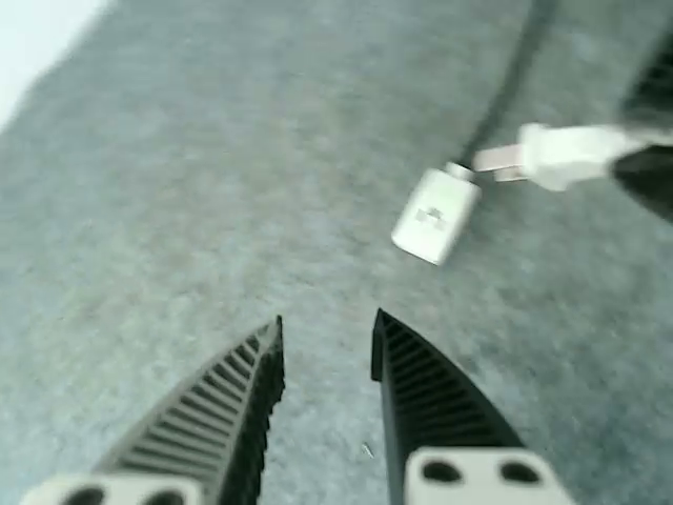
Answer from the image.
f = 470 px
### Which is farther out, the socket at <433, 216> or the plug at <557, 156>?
The socket is further.

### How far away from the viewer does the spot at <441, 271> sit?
That's 28 cm.

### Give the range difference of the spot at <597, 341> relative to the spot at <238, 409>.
My estimate is 16 cm.

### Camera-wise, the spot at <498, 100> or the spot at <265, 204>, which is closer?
Pretty sure it's the spot at <498, 100>.

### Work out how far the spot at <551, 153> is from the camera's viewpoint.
The camera is 10 cm from the spot at <551, 153>.

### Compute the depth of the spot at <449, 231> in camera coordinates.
Its depth is about 27 cm.

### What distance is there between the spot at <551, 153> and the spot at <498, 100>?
Estimated: 20 cm.

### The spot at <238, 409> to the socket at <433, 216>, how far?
My estimate is 20 cm.

